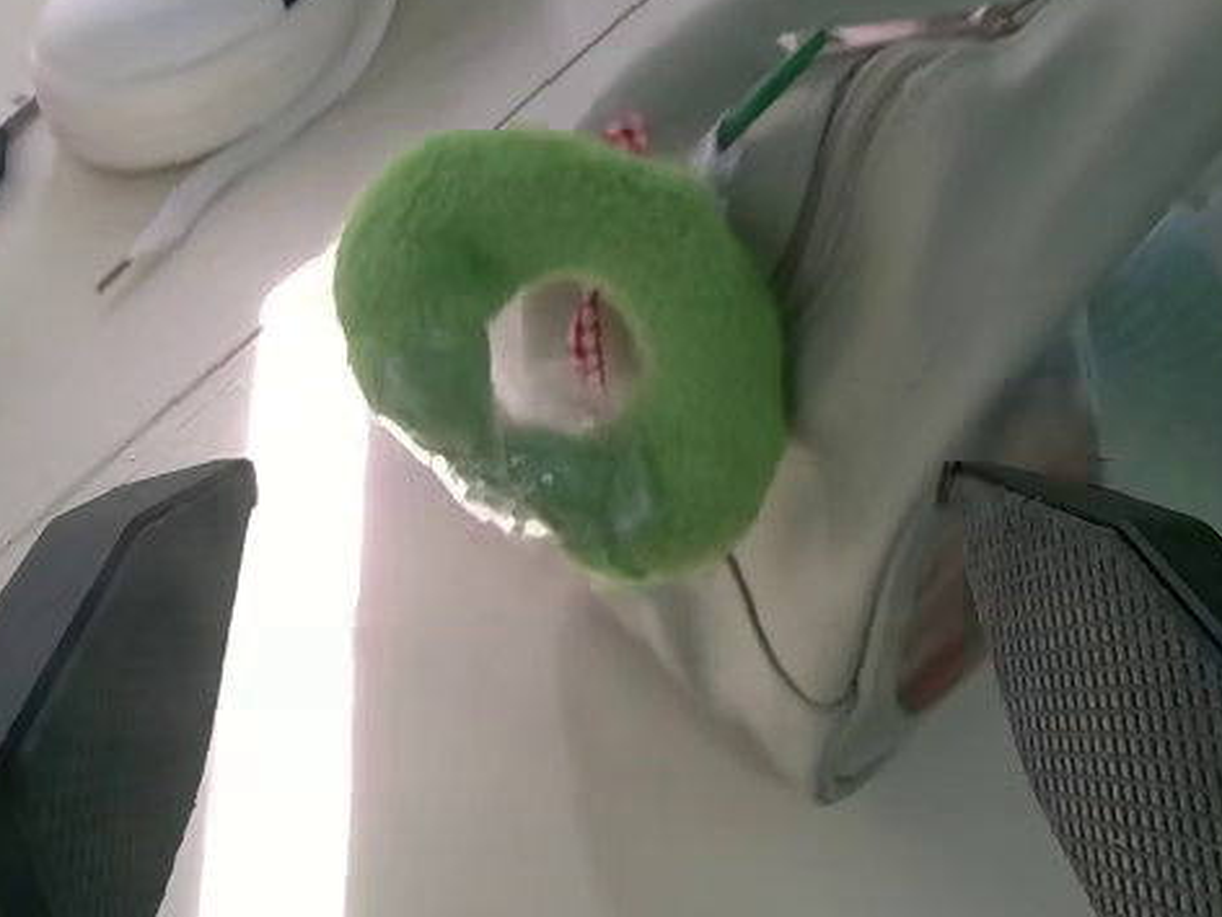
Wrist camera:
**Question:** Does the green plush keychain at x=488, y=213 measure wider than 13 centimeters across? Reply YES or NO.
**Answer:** NO.

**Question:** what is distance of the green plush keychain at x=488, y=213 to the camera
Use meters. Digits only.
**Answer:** 0.136

